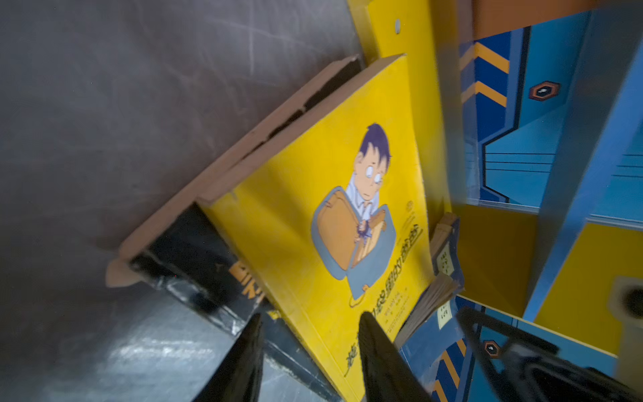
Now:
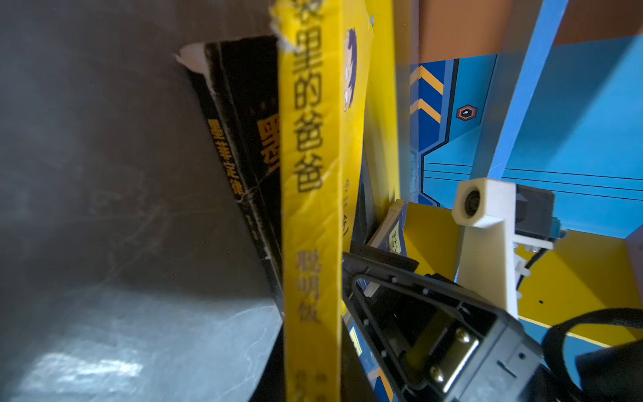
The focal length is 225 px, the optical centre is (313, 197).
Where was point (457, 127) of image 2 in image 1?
[530, 110]
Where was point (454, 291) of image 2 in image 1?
moved
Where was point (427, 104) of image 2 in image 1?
[487, 86]
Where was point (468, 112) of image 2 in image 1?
[547, 89]
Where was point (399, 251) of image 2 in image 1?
[451, 270]
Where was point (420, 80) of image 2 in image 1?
[476, 60]
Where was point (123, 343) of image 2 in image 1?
out of view
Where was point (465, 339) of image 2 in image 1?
out of view
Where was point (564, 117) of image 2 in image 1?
out of view
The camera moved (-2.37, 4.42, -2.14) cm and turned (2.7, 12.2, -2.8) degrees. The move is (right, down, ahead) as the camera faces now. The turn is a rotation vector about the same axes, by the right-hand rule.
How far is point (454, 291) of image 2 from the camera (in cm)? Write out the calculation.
In image 1: it moved, so can't triangulate
Estimated depth ≈ 11.3 cm
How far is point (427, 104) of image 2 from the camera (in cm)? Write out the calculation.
In image 1: (487, 86)
Lens distortion: small, but non-square pixels can throw off triangulation
Estimated depth ≈ 58.8 cm
